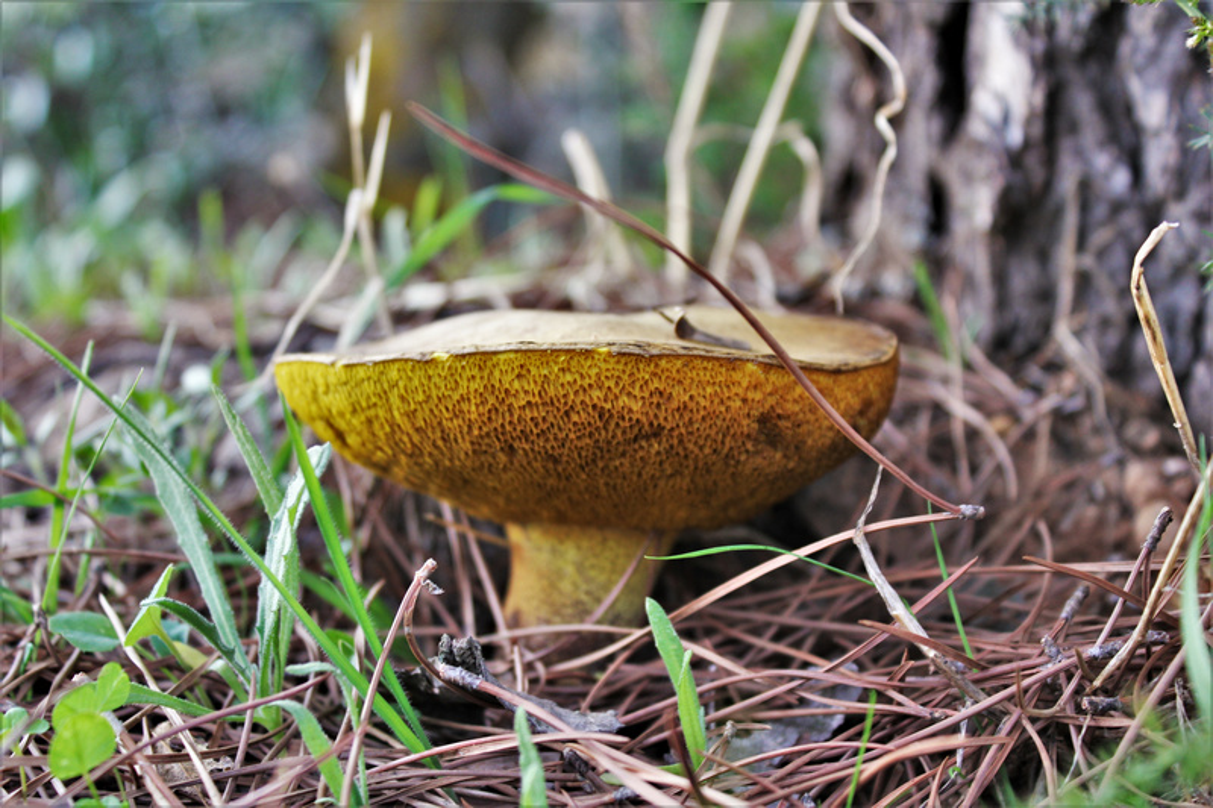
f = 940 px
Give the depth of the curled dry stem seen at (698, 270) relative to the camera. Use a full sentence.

The camera is 0.143 m from the curled dry stem seen at (698, 270).

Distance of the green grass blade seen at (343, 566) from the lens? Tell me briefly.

That's 0.147 m.

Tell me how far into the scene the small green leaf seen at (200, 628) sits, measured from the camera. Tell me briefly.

0.155 m, roughly.

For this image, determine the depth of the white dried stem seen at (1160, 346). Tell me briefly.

Roughly 0.142 m.

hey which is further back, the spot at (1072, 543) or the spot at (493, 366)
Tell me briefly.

I think the spot at (1072, 543).

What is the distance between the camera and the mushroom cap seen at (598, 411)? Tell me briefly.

Estimated at 0.148 m.

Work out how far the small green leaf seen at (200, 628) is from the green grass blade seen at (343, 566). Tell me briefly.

It comes to 0.029 m.

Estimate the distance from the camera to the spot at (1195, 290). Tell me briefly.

It's roughly 0.207 m from the lens.

